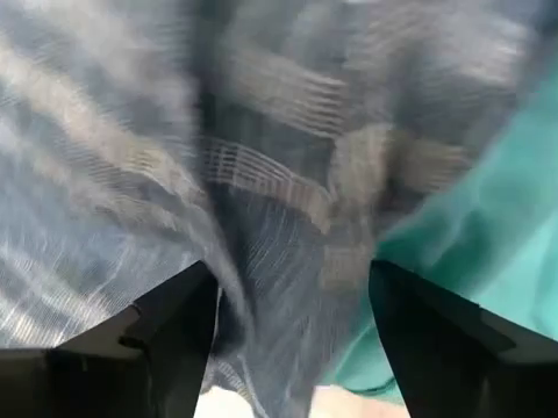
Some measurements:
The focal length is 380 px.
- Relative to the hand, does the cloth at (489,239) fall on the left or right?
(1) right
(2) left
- 1
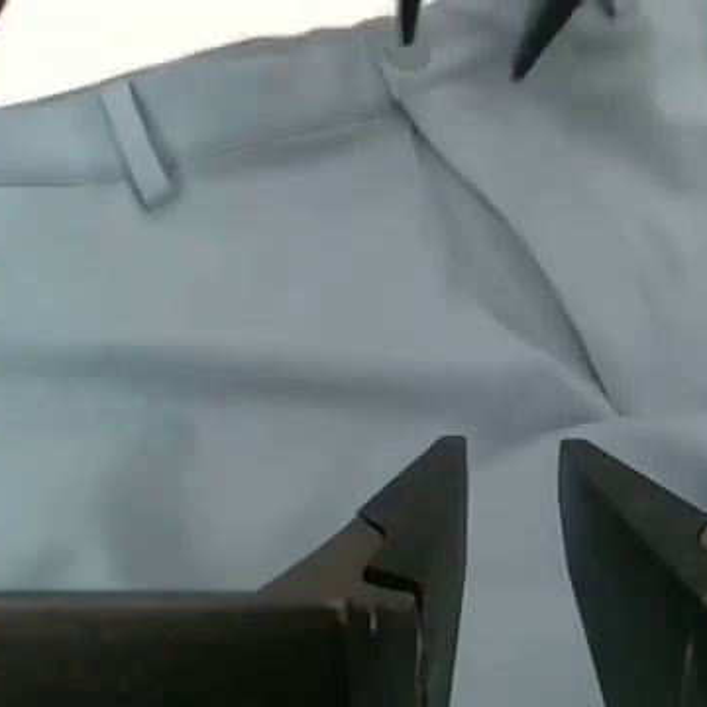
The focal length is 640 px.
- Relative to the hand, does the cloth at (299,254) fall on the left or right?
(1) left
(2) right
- 1
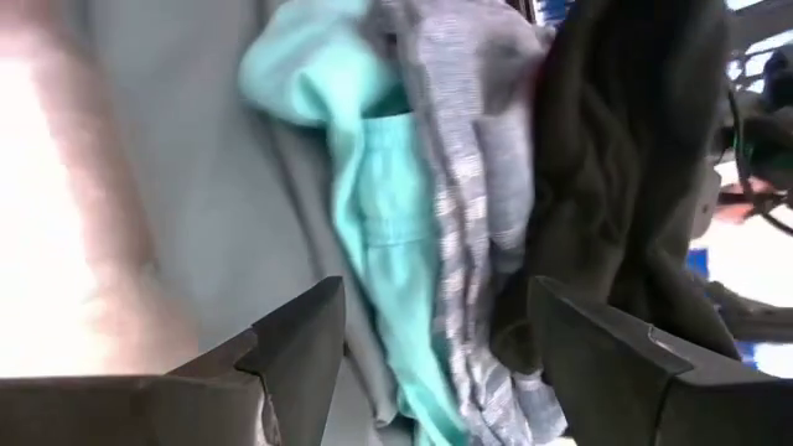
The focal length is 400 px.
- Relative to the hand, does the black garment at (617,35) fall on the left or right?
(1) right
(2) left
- 1
